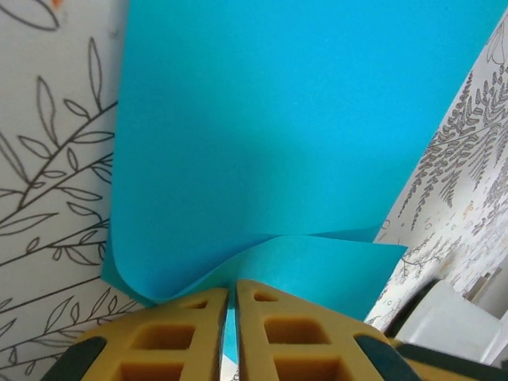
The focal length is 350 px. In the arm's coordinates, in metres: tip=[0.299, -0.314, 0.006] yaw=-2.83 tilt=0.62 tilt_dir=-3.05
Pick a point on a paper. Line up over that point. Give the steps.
Paper: at (295, 89)
Spot straight below the gripper: (225, 296)
Error right in the picture: about 0.018 m
Error up in the picture: about 0.054 m
Picture right, in the arm's axes = (cos(yaw), sin(yaw)) = (cos(-2.83), sin(-2.83)) = (-0.952, -0.307)
Picture up, in the arm's axes = (-sin(yaw), cos(yaw)) = (0.307, -0.952)
Move = error right * picture right + error up * picture up = 0.018 * (-0.952, -0.307) + 0.054 * (0.307, -0.952) = (-0.001, -0.057) m
New position = tip + move = (0.299, -0.314) + (-0.001, -0.057) = (0.298, -0.371) m
Distance to move = sqrt((-0.001)^2 + (-0.057)^2) = 0.057 m
Lined up already (within 0.02 m)? 0.057 >= 0.02, so no
